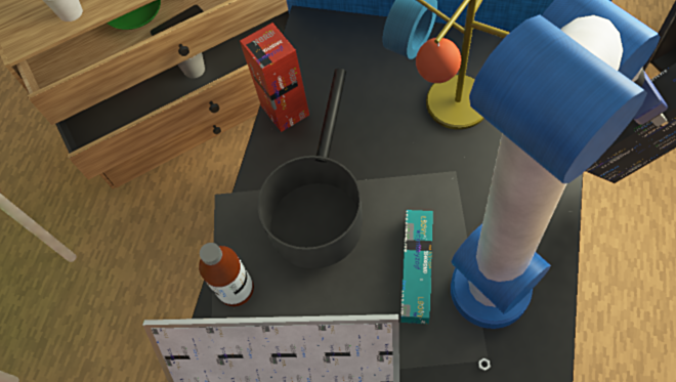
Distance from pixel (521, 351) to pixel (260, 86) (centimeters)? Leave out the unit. 63.2
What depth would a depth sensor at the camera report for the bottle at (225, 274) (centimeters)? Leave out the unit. 96.8
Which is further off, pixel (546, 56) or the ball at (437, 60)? ball at (437, 60)
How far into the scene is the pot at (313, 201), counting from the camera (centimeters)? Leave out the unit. 115.0
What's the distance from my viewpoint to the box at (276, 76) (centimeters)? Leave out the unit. 109.0
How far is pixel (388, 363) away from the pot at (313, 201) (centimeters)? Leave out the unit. 35.3
